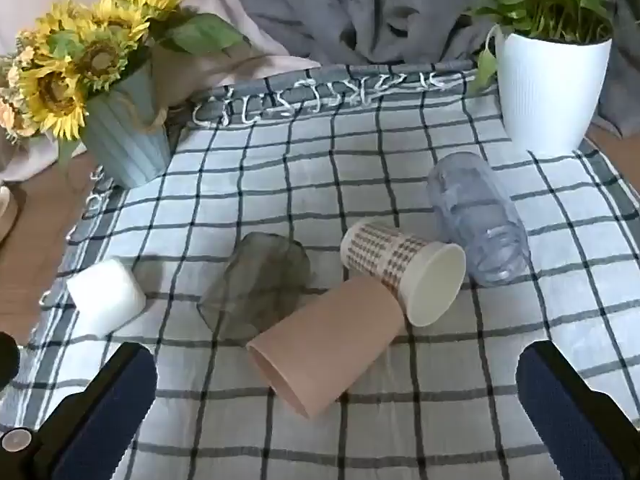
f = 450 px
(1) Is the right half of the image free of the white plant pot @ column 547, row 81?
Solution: no
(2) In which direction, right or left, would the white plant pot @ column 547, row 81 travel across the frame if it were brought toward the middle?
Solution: left
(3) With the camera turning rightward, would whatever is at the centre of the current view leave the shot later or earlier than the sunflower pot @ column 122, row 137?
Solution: later
